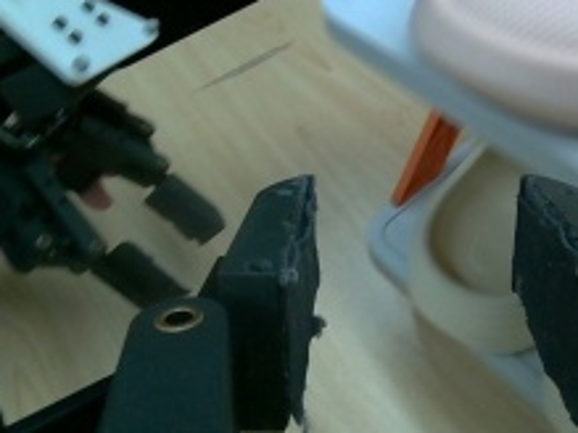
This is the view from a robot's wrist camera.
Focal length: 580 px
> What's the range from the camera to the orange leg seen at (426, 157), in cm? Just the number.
32.6
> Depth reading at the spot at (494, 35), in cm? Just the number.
15.2
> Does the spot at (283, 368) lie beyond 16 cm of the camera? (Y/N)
N
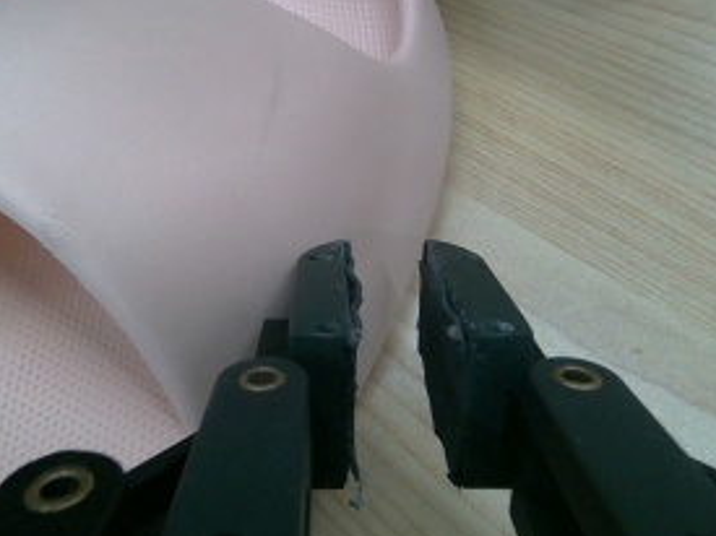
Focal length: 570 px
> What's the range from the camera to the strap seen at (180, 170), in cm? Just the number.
9.1
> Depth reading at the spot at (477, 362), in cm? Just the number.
7.6
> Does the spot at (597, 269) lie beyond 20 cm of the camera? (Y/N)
N
